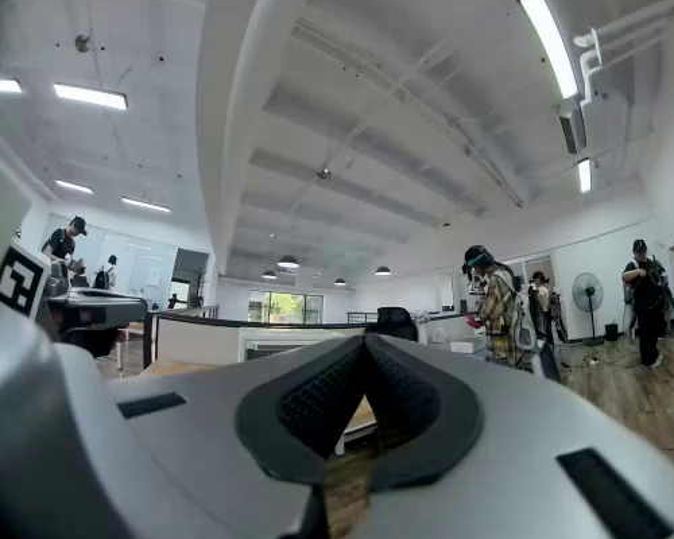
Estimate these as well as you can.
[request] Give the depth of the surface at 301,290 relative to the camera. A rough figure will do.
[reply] 6.4 m
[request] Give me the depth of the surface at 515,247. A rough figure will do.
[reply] 3.6 m
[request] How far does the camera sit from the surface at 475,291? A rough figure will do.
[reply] 1.4 m
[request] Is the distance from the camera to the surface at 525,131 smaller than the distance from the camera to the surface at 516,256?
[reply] yep
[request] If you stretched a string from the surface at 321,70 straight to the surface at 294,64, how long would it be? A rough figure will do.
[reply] 0.3 m
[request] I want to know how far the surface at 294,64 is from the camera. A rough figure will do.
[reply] 1.6 m
